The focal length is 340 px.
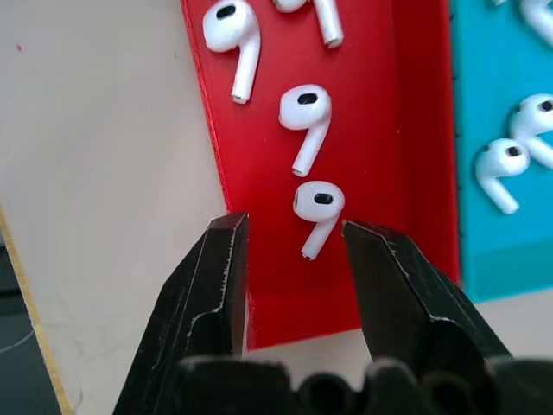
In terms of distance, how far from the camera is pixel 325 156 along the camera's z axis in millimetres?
128

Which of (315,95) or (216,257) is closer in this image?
(216,257)

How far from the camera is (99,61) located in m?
0.113

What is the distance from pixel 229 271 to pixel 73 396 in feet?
0.410

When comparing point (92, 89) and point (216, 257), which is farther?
point (92, 89)

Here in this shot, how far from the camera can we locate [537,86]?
0.407 feet

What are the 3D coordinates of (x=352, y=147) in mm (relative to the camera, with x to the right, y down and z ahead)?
(31, -23, 128)

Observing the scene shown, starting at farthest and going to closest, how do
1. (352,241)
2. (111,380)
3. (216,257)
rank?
(111,380) → (352,241) → (216,257)

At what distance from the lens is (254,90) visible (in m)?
0.120

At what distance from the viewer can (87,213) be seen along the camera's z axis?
12.5cm

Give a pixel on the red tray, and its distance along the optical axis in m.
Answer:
(379, 129), 0.127 m

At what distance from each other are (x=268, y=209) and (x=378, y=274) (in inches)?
2.38

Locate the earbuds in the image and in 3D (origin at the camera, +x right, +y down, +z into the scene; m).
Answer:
(318,202), at (0.017, -0.002, 0.121)

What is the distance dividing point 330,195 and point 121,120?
0.255 feet

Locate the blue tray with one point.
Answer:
[483, 241]

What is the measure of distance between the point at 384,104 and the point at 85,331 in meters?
0.146

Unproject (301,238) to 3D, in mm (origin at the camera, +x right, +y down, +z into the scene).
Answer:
(12, 12, 134)

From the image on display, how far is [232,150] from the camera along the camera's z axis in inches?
4.93

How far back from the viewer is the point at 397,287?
7.1 centimetres

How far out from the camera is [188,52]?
0.116m
